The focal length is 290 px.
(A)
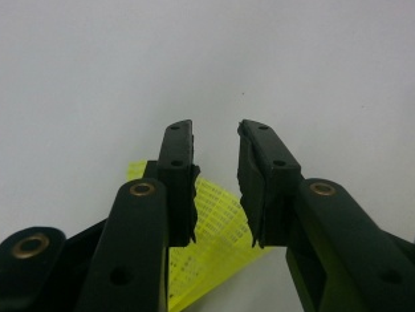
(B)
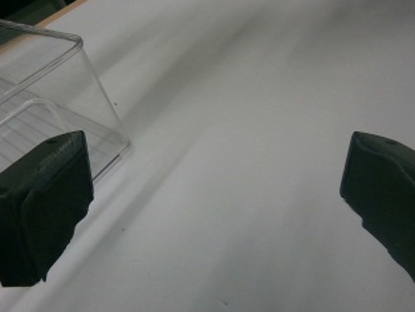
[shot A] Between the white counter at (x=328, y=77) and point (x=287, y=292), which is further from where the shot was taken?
white counter at (x=328, y=77)
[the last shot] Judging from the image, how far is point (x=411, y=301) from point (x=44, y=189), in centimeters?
13.7
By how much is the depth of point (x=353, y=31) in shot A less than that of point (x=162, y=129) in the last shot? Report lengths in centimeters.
4.7
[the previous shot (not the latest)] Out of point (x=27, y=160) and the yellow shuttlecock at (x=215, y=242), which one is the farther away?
point (x=27, y=160)
